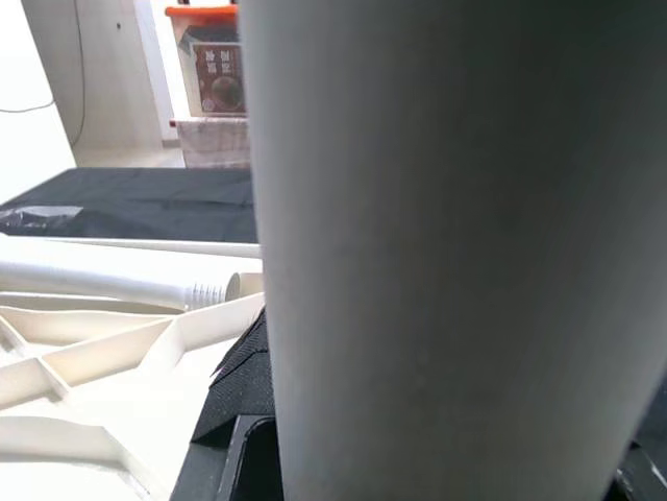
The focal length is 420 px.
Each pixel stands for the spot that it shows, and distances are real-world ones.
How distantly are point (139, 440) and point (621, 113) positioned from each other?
0.282 m

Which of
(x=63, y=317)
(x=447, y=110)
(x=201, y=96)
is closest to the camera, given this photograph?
(x=447, y=110)

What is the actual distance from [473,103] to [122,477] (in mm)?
264

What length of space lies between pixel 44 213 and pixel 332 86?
2.108 ft

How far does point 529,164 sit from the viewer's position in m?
0.038

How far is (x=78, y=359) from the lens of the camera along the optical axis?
28.8 cm

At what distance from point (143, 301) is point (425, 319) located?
336 millimetres

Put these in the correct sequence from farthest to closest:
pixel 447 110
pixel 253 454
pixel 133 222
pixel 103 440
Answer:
pixel 133 222
pixel 103 440
pixel 253 454
pixel 447 110

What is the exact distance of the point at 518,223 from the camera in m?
0.040

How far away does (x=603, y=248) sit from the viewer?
0.136 feet

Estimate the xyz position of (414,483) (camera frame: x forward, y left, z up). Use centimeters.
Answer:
(5.6, -1.1, -3.2)

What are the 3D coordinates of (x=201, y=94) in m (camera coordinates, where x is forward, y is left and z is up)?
(1.160, 0.361, 0.413)

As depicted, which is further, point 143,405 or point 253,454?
point 143,405

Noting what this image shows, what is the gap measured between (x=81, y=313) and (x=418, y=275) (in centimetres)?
34.9

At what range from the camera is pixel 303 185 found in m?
0.044

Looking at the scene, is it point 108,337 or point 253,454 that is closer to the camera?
point 253,454

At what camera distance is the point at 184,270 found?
1.146 feet

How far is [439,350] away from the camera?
0.154 ft

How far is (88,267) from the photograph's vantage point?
34.3cm

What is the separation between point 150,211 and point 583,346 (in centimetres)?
59.5

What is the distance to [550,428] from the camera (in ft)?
0.167

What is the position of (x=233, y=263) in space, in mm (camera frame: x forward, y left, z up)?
(384, 90, -17)

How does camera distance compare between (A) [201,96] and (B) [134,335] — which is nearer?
(B) [134,335]
